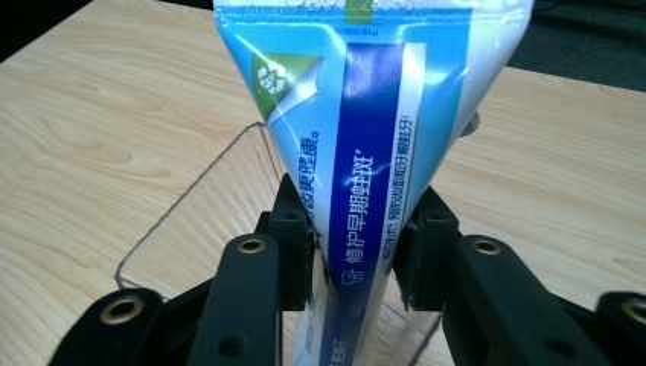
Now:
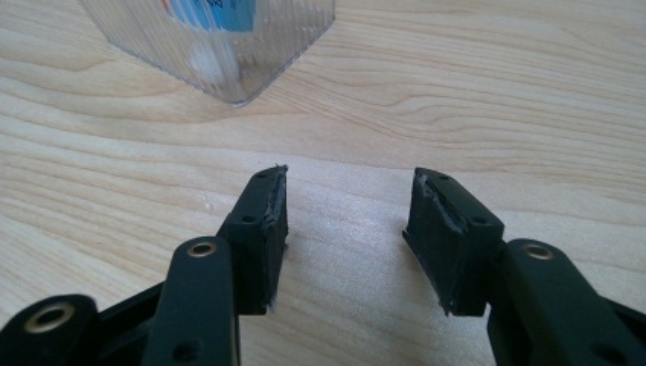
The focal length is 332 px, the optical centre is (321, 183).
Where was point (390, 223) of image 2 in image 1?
out of view
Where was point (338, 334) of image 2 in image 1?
out of view
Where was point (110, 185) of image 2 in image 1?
out of view
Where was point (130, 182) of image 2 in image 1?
out of view
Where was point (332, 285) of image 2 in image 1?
out of view
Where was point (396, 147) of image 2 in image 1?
out of view
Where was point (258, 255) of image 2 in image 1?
on the gripper
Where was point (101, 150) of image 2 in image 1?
out of view
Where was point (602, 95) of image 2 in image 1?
out of view
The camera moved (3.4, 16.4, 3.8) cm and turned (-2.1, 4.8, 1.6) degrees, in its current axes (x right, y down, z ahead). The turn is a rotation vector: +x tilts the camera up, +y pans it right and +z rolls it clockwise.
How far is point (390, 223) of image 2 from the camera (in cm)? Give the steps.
In image 1: out of view, so can't triangulate
Estimated depth ≈ 11.4 cm
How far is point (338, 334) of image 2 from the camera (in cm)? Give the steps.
In image 1: out of view, so can't triangulate
Estimated depth ≈ 9.6 cm
